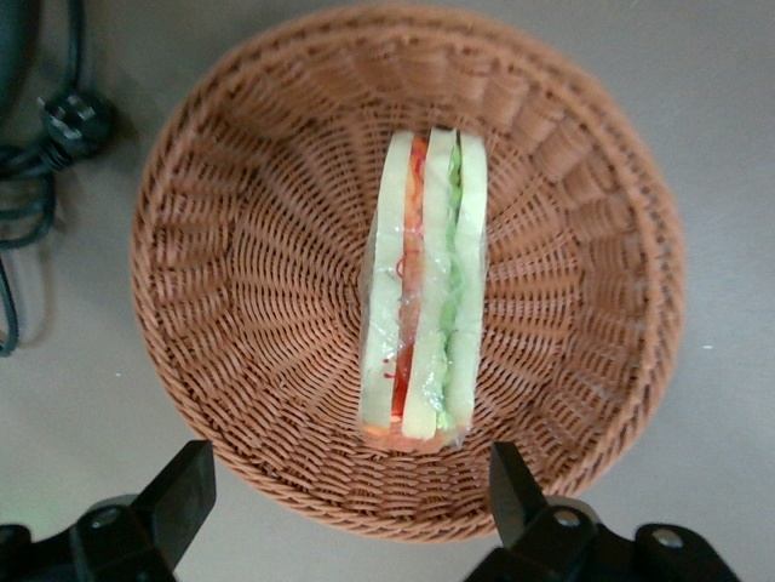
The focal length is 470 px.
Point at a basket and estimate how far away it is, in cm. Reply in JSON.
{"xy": [242, 243], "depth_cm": 29.5}
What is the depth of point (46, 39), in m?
0.29
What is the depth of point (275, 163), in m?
0.28
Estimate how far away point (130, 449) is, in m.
0.38
